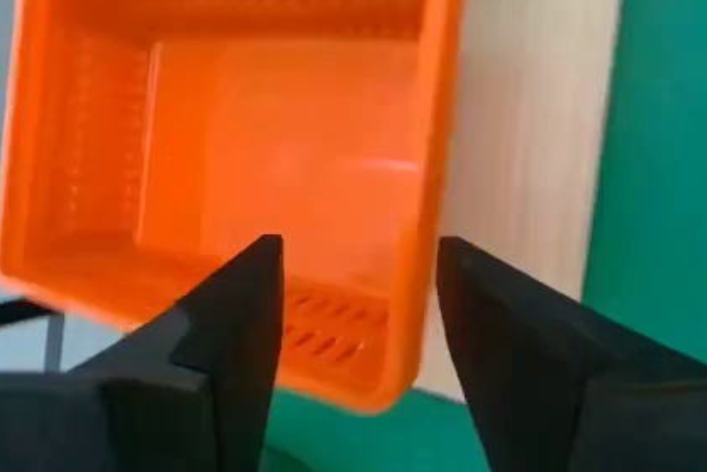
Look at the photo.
If the camera turned toward the orange basket at (234, 70) and badly overshot, from which edge of the view would the orange basket at (234, 70) leave, left or right? Answer: right
If this photo were flipped top-to-bottom, on which side would the orange basket at (234, 70) appear, left or right? Answer: left
